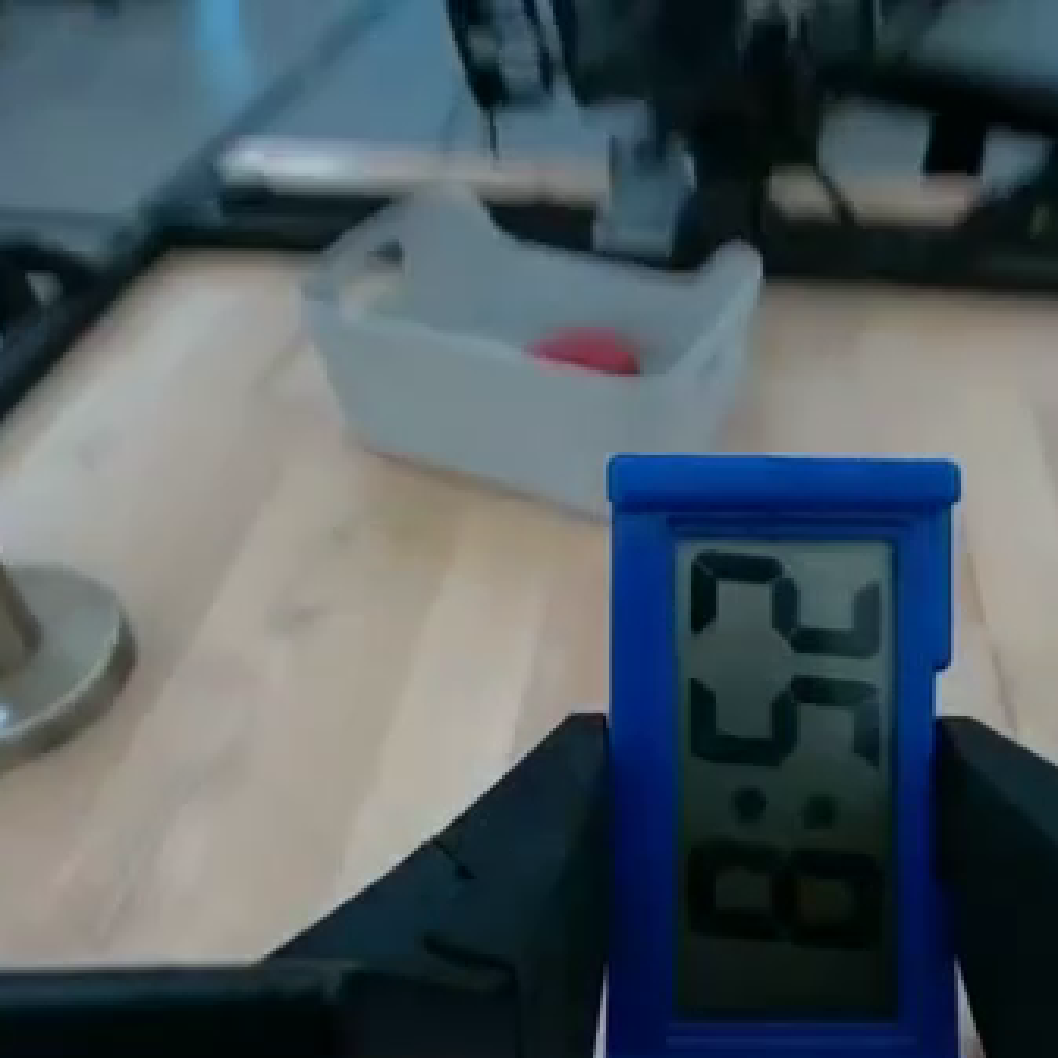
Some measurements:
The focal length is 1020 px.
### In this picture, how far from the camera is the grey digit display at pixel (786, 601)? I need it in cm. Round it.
10 cm

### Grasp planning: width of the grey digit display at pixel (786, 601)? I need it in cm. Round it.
2 cm

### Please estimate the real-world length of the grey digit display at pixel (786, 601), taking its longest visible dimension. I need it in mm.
46 mm

